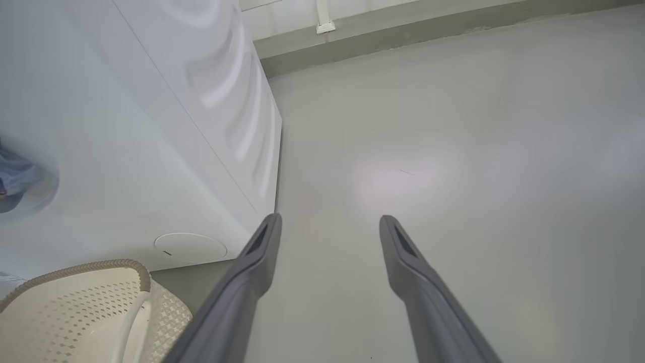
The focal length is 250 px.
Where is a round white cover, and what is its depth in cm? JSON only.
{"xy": [190, 247], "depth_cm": 36.6}
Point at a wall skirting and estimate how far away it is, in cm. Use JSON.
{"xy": [403, 30], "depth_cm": 74.3}
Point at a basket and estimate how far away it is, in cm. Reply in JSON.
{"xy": [76, 313], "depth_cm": 37.5}
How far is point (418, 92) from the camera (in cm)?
61.2
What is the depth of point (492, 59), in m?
0.64
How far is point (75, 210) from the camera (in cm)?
28.2
